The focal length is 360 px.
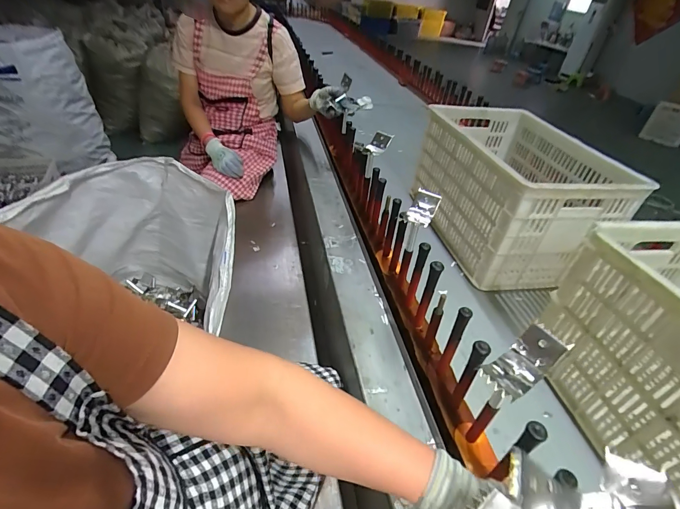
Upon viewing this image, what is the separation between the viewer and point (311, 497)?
53.4cm

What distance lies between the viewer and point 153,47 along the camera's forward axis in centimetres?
197.4

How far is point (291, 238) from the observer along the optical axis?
1.13 meters

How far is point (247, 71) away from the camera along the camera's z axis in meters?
1.05

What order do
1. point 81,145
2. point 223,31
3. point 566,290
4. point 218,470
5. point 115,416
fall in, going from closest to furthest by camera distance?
point 115,416, point 218,470, point 566,290, point 223,31, point 81,145

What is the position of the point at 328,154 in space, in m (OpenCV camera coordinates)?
(-0.038, -0.323, 1.169)

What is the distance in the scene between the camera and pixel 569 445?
55.3 centimetres

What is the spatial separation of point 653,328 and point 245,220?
99.6 centimetres

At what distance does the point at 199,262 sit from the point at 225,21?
0.72 metres

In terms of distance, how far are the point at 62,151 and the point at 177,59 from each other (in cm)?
97.9

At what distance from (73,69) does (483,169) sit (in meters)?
1.74

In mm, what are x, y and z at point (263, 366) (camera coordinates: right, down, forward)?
(-70, 102, 330)

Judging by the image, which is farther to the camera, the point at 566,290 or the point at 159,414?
the point at 566,290

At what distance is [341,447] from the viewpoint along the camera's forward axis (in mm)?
333

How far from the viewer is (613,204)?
683 mm

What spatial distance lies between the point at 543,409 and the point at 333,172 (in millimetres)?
855

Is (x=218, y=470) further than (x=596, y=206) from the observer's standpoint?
No

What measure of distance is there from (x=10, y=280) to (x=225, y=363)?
156 millimetres

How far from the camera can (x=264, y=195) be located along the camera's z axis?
1.29 meters

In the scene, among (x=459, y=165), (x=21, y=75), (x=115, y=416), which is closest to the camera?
(x=115, y=416)

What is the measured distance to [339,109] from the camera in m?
1.04

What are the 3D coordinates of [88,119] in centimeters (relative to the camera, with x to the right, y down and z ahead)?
(-119.1, -63.9, 172.3)

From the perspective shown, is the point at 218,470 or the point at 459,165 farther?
the point at 459,165
